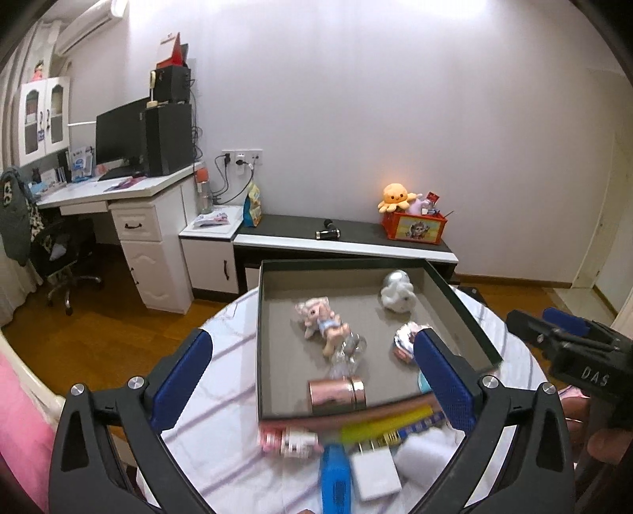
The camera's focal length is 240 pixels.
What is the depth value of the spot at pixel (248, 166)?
127.7 cm
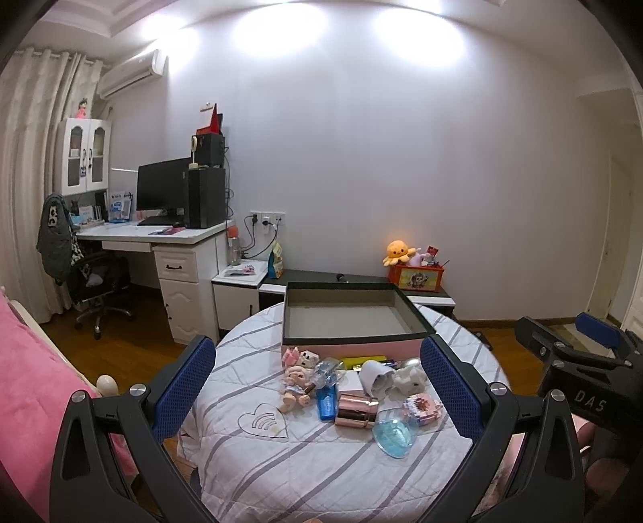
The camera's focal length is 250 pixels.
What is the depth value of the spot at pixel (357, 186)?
152.0 cm
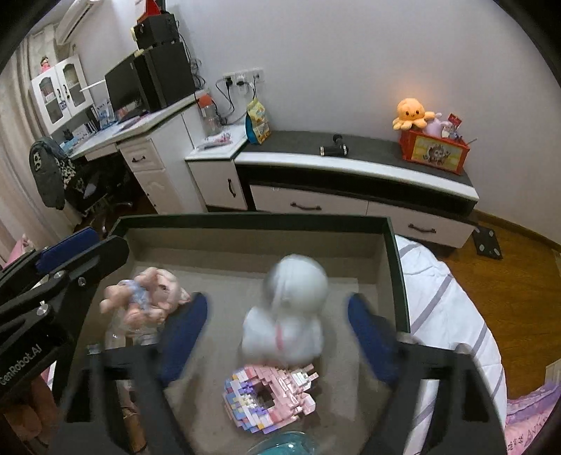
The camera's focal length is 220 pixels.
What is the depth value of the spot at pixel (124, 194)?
154.9 cm
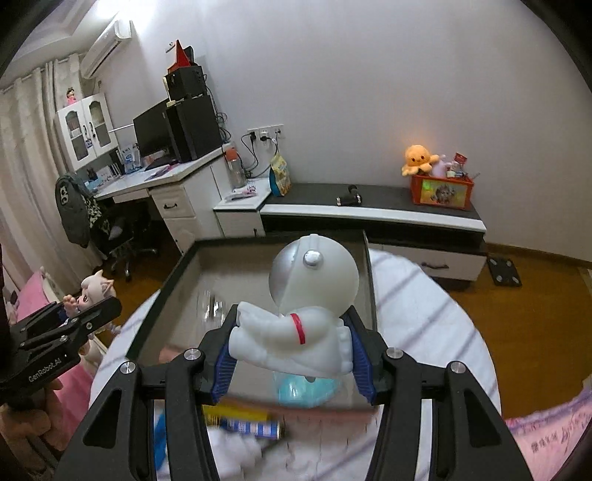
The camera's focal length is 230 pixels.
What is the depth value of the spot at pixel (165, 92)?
120.6 cm
